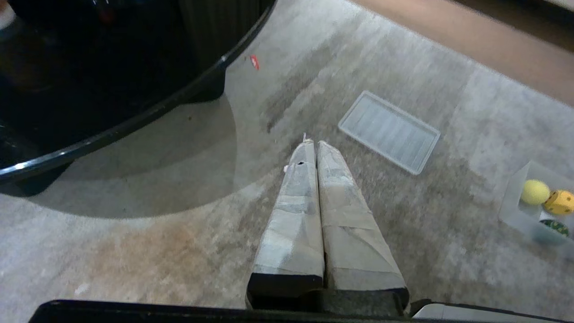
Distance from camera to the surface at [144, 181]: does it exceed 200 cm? no
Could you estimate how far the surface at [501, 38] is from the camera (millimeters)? 1138
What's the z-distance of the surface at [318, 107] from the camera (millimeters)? 894
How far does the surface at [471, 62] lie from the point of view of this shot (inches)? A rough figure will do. 41
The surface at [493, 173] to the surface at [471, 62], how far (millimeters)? 467
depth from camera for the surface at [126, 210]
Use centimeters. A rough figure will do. 70
